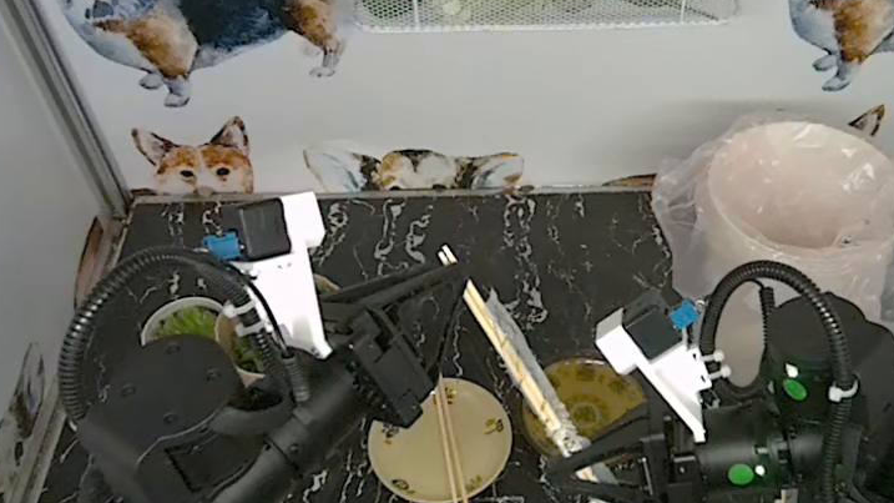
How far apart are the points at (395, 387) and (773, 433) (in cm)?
23.5
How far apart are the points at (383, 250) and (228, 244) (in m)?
0.694
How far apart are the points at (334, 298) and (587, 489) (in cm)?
21.3
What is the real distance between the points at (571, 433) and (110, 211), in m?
0.888
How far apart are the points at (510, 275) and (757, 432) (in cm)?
60.8
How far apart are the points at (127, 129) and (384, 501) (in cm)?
59.8
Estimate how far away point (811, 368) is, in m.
0.526
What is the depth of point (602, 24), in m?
0.934
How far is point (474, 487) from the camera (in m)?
0.959
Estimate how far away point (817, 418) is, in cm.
54.8
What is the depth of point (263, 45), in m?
1.115
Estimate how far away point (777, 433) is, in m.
0.579
